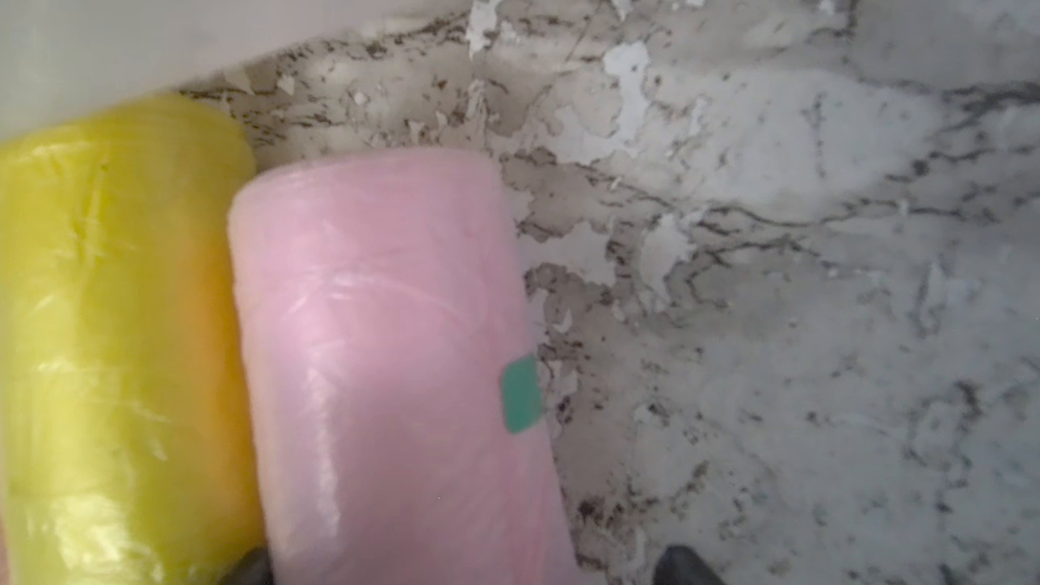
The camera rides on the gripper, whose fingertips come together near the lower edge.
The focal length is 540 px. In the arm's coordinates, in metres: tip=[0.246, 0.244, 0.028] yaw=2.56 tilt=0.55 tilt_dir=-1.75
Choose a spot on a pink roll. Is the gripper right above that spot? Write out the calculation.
Pink roll: at (397, 421)
Going straight down, the gripper lands at: (458, 584)
Error right in the image ≈ -0.004 m
Error up in the image ≈ 0.031 m
Image right, in the arm's axes = (cos(yaw), sin(yaw)) = (cos(2.56), sin(2.56)) = (-0.836, 0.549)
Image up, in the arm's axes = (-sin(yaw), cos(yaw)) = (-0.549, -0.836)
Move = error right × image right + error up × image up = -0.004 × (-0.836, 0.549) + 0.031 × (-0.549, -0.836) = (-0.014, -0.028) m
New position = tip + move = (0.246, 0.244) + (-0.014, -0.028) = (0.232, 0.216) m
Length of the move = √((-0.014)² + (-0.028)²) = 0.031 m
Lined up (within 0.02 m)? 0.031 ≥ 0.02, so no
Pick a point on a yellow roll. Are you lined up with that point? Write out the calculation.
Yellow roll: at (105, 338)
Going straight down, the gripper lands at: (458, 584)
Error right in the image ≈ -0.057 m
Error up in the image ≈ 0.040 m
Image right, in the arm's axes = (cos(yaw), sin(yaw)) = (cos(2.56), sin(2.56)) = (-0.836, 0.549)
Image up, in the arm's axes = (-sin(yaw), cos(yaw)) = (-0.549, -0.836)
Move = error right × image right + error up × image up = -0.057 × (-0.836, 0.549) + 0.040 × (-0.549, -0.836) = (0.026, -0.065) m
New position = tip + move = (0.246, 0.244) + (0.026, -0.065) = (0.272, 0.179) m
Length of the move = √(0.026² + (-0.065)²) = 0.070 m
Lined up (within 0.02 m)? 0.070 ≥ 0.02, so no
